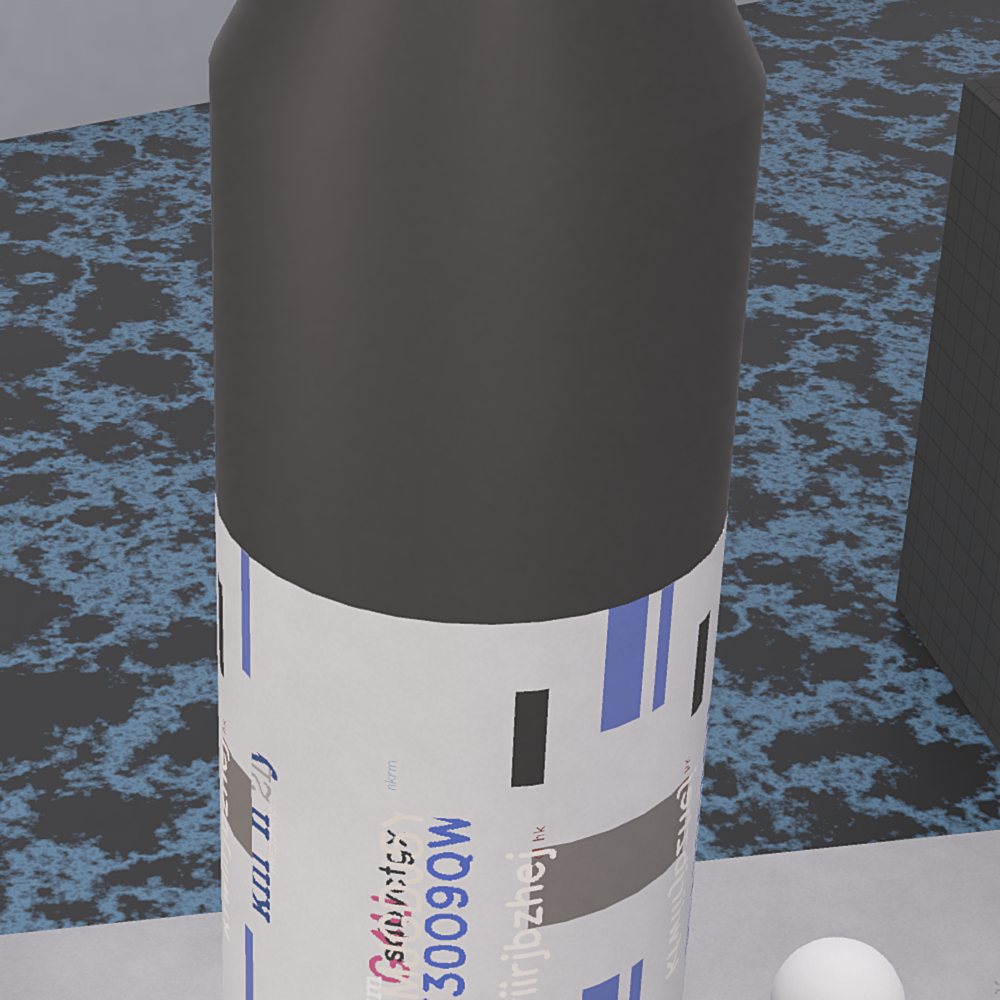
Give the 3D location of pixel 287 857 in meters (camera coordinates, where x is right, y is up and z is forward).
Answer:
(-0.036, -0.061, 0.440)

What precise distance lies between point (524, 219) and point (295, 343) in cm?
4.4

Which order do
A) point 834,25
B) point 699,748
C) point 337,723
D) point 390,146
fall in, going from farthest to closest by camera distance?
point 834,25
point 699,748
point 337,723
point 390,146

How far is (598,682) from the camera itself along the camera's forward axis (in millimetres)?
416

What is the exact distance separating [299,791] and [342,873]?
1.6 centimetres

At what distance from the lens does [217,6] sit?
330.4cm

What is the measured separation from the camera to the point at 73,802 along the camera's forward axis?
197.6 cm

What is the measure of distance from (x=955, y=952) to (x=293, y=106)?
295 mm

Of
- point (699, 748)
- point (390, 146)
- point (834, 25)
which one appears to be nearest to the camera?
point (390, 146)

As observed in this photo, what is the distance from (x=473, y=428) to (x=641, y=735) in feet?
0.229

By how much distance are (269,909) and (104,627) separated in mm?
1779

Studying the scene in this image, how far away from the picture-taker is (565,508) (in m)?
0.397

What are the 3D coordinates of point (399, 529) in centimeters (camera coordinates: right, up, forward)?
(-1.6, -0.5, 39.7)

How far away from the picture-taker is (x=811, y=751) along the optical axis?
2.077 m

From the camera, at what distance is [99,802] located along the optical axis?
1.978 m

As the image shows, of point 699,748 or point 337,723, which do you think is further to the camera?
point 699,748

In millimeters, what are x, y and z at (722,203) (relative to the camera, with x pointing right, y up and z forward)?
(34, 45, 390)

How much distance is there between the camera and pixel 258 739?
0.435 metres

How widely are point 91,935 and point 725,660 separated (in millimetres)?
1643

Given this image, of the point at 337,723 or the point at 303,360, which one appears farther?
the point at 337,723

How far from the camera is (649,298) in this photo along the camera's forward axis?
38.6cm

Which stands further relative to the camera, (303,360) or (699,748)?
(699,748)

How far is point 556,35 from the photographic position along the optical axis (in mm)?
368
